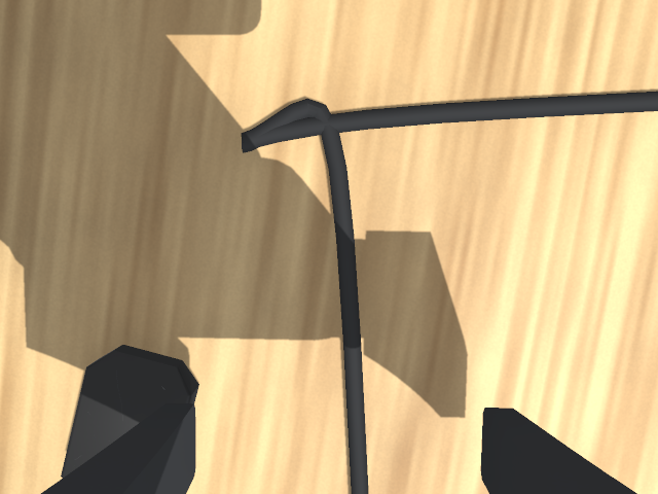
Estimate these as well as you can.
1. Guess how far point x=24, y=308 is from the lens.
~151 millimeters.
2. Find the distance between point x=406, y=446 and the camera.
~153 millimeters.
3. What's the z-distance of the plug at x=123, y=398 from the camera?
~143 millimeters.
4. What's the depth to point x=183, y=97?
~146 millimeters.
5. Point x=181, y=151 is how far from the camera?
~147 millimeters.
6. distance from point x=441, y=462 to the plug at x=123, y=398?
~90 millimeters.
